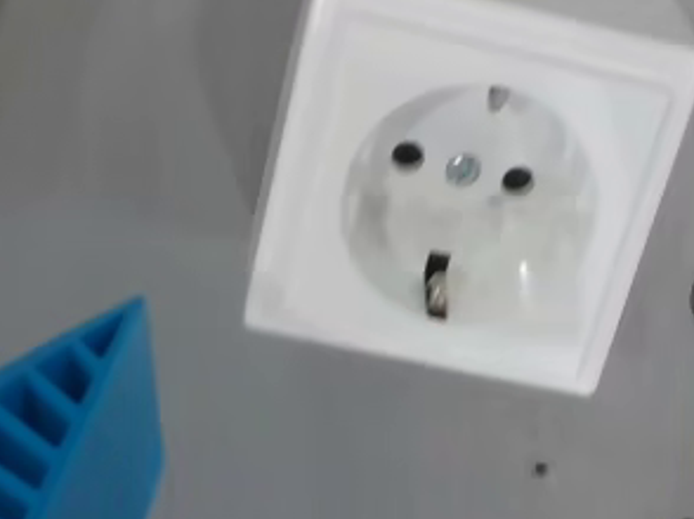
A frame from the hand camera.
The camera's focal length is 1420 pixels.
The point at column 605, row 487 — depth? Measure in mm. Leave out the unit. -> 302
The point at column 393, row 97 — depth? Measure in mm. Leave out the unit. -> 216
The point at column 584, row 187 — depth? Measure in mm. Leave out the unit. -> 226
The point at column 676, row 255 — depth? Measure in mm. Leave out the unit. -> 280
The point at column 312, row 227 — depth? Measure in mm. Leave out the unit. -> 225
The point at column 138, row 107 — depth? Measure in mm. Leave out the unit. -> 269
